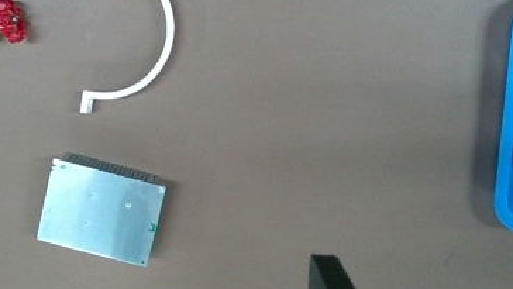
Is the grey box at [100, 206] too wide to fit between the fingers when they open to 30 cm? Format: JSON
=> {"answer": false}
Should the grey box at [100, 206] be moved right or left so that it lands in the horizontal middle of the photo? Format: JSON
=> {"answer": "right"}
